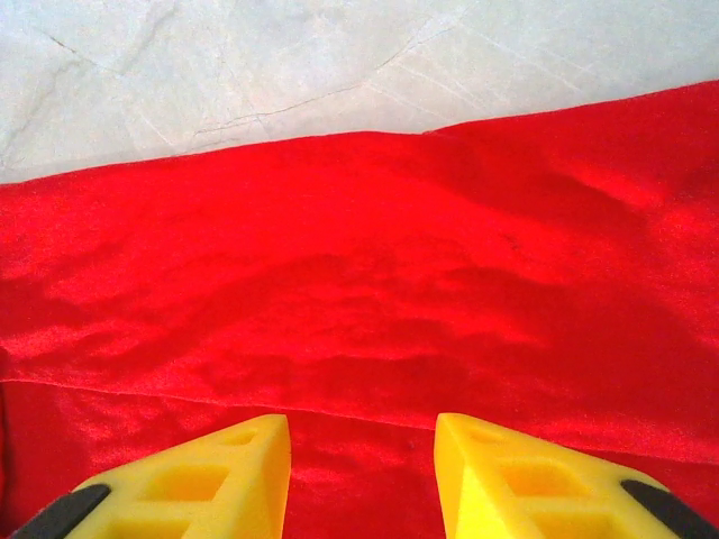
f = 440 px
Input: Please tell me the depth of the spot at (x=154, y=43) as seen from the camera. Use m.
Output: Looks like 0.195 metres.
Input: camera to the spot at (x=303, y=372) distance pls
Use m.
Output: It's 0.176 metres away.
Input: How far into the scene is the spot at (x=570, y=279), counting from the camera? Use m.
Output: I'd say 0.149 metres.
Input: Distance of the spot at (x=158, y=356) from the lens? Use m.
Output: About 0.195 metres.
